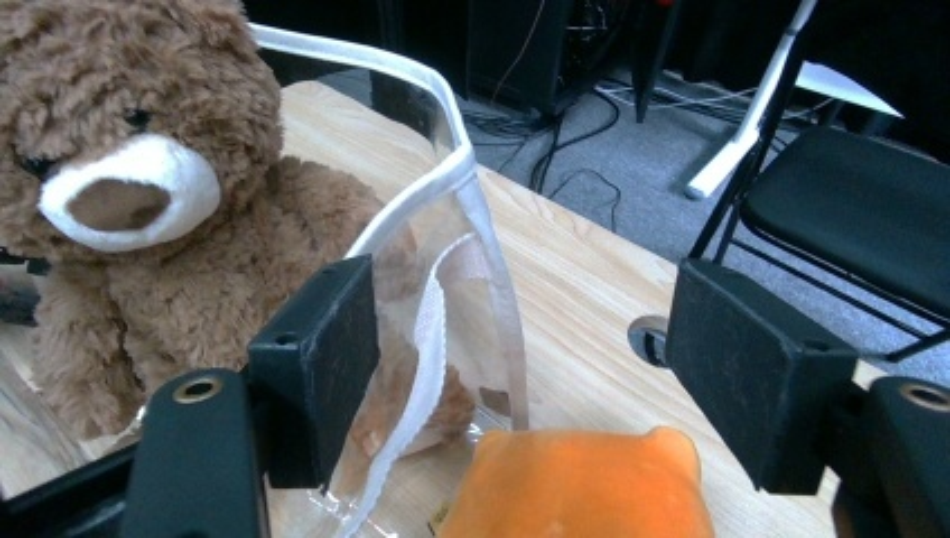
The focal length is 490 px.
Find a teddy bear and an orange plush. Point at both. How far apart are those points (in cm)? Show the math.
Teddy bear: at (182, 225), depth ≈ 20.4 cm
Orange plush: at (565, 485), depth ≈ 20.6 cm
Difference in the image plane ≈ 19.5 cm
Depth difference = 20.6 - 20.4 = 0.2 cm
Straight-line distance = √(difference in the image plane² + depth difference²) = √(19.5² + 0.2²) = 19.5 cm
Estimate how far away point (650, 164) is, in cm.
157.5
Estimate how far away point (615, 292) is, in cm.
40.4
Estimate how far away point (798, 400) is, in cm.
6.8
